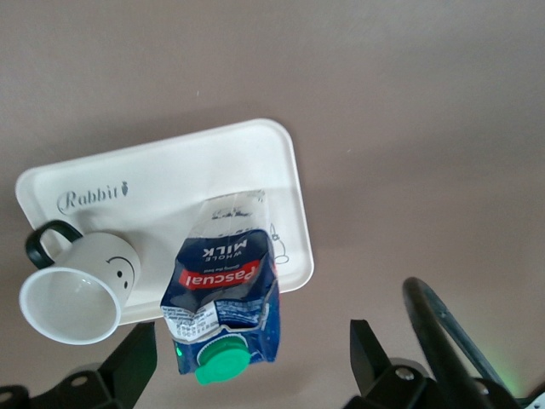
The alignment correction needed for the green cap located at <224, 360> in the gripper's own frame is 2.0 centimetres to the left and 4.0 centimetres down.
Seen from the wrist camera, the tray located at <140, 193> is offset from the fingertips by 13.9 centimetres to the left.
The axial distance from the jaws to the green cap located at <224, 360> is 3.5 centimetres.
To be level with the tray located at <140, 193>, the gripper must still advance 21.8 centimetres.
